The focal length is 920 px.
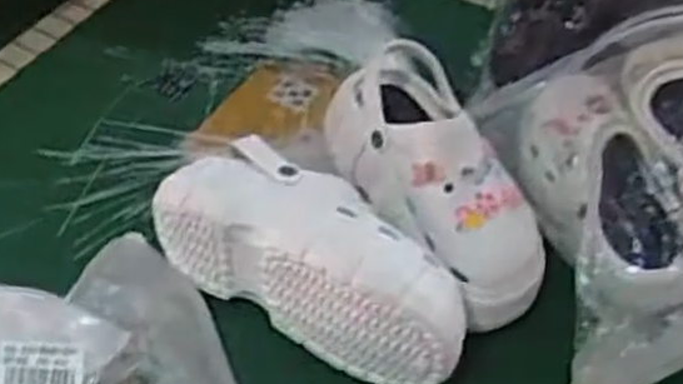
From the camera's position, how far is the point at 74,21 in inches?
41.69

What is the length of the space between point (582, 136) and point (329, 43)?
313mm

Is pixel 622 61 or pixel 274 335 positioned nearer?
pixel 274 335

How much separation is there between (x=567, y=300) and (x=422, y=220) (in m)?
0.136

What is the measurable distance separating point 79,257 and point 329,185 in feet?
0.821

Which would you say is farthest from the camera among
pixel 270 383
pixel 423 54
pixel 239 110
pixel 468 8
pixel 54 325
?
pixel 468 8

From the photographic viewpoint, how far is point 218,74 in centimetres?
101.3

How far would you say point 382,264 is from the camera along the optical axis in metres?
0.686

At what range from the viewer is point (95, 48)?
100.0 cm

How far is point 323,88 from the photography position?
3.264ft

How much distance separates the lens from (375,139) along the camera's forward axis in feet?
2.731

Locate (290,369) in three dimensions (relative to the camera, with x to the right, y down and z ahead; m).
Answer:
(-0.041, 0.144, 0.749)

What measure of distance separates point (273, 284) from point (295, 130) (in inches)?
10.32

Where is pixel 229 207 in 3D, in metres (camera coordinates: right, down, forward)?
(-0.088, 0.012, 0.721)

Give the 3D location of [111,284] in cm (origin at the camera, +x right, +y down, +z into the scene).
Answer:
(-19.5, 7.9, 77.2)

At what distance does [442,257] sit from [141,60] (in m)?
0.431

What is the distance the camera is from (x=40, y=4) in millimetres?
1076

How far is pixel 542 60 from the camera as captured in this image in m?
0.962

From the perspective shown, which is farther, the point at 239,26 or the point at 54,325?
the point at 239,26

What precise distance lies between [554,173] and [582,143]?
0.122 feet

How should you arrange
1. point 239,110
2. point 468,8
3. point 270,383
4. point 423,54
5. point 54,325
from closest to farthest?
1. point 54,325
2. point 270,383
3. point 423,54
4. point 239,110
5. point 468,8

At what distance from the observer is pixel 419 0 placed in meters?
1.137

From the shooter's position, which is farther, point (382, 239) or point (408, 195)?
point (408, 195)
